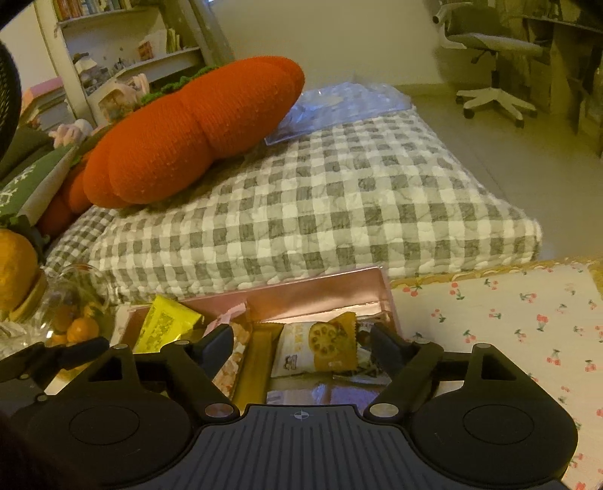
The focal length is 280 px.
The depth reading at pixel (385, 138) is 31 cm.
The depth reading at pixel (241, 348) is 22 cm.
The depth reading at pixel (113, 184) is 27 cm.
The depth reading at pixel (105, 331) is 30 cm.
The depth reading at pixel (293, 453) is 4 cm.
